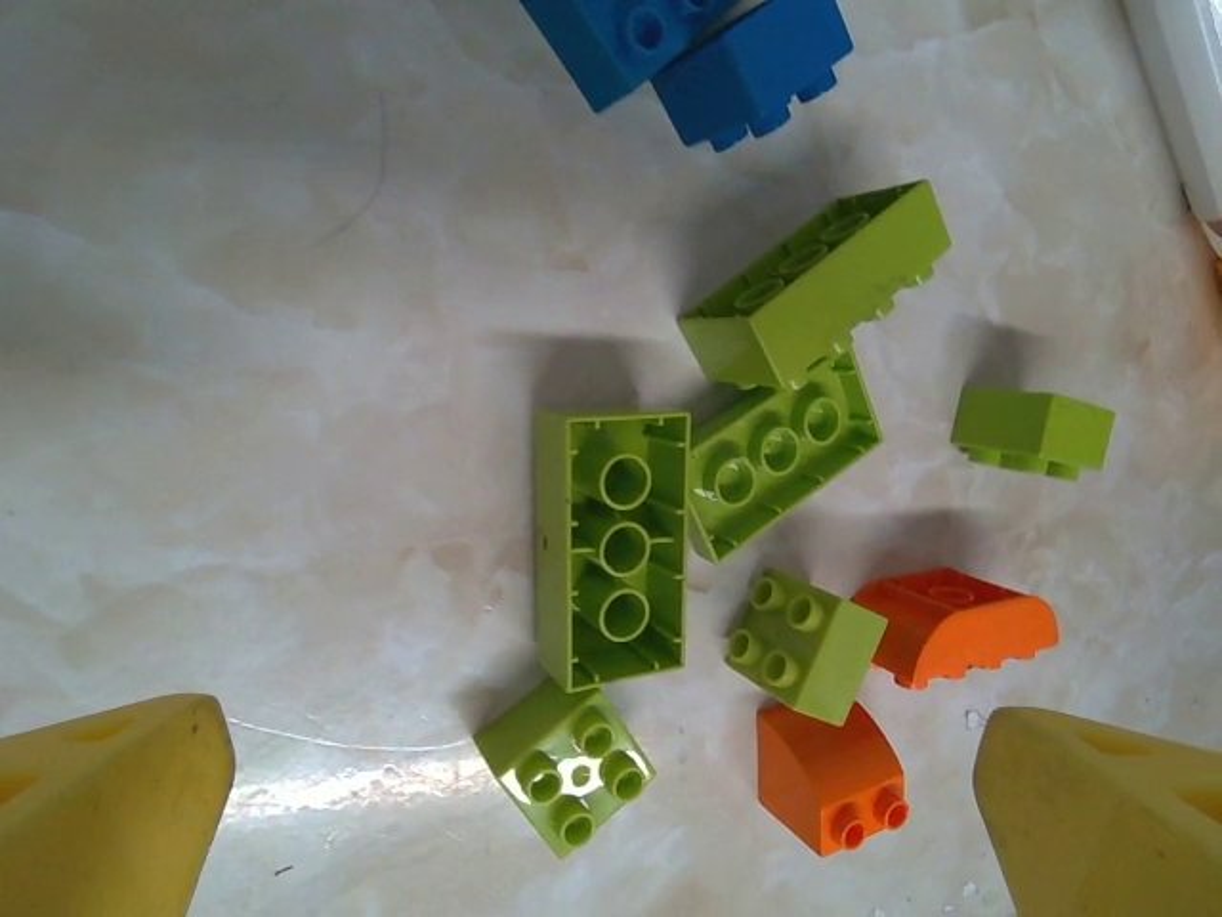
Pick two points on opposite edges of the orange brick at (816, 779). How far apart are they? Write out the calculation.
Physical span ≈ 4.3 cm
Opposite edges: (757, 781), (904, 778)
Span in the image = sqrt((904 - 757)^2 + (781 - 778)^2) = 147 px
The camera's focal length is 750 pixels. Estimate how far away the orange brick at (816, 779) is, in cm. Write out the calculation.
Depth = focal length * physical span / span in the image = 750 * 4.3 / 147 = 21.9 cm
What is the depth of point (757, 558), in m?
0.219
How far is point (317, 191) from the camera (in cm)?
15.5
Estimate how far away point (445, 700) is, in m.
0.185
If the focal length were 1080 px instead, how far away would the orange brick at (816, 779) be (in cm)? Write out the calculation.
Depth = focal length * physical span / span in the image = 1080 * 4.3 / 147 = 31.6 cm
